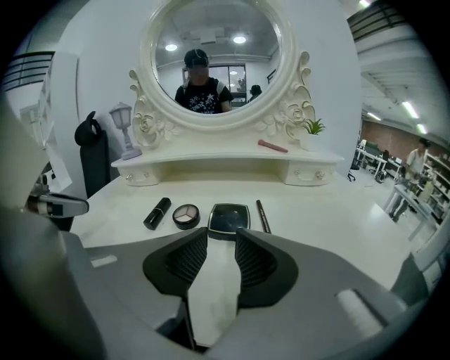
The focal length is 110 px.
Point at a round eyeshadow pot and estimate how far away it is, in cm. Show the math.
Position in the image: (187, 216)
Edges: (174, 223), (198, 211)
Size in pixels = √((198 − 174)² + (223 − 211)²) = 27 px
Real size ≈ 4.6 cm
Depth = focal length × real size ÷ size in pixels = 110 × 4.6 ÷ 27 = 18.7 cm
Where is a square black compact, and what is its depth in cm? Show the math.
Position in the image: (230, 217)
Edges: (208, 220), (250, 223)
Size in pixels = √((250 − 208)² + (223 − 220)²) = 42 px
Real size ≈ 6.6 cm
Depth = focal length × real size ÷ size in pixels = 110 × 6.6 ÷ 42 = 17.3 cm
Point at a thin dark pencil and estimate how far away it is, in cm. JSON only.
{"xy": [262, 216], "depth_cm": 18.2}
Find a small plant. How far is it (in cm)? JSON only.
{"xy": [313, 127], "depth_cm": 22.5}
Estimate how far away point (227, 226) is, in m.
0.152
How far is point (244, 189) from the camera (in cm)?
26.7
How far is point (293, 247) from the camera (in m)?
0.062
